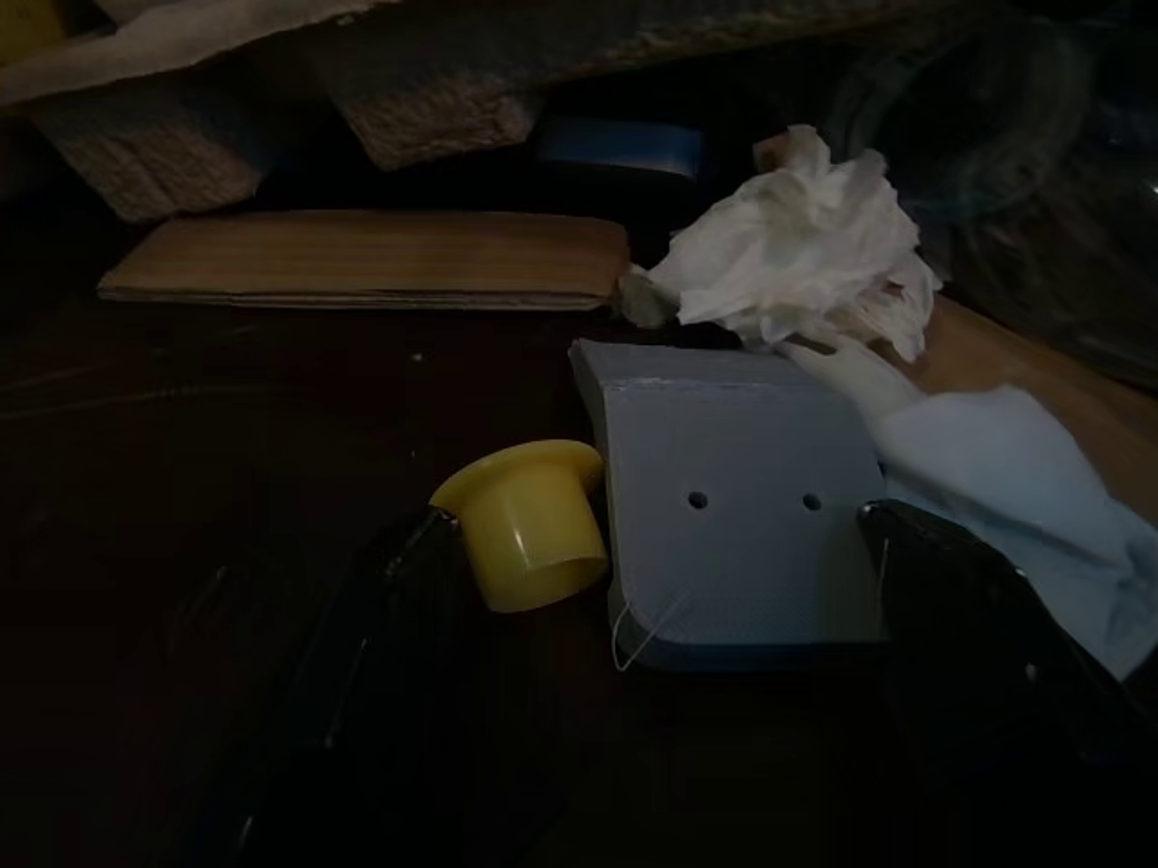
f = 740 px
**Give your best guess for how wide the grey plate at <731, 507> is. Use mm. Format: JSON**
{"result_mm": 45}

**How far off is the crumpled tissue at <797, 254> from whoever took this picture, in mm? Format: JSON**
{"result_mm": 161}

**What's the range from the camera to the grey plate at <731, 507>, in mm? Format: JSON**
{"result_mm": 115}

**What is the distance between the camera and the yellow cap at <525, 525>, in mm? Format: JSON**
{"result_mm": 110}

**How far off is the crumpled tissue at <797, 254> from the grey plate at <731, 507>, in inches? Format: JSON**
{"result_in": 2.8}

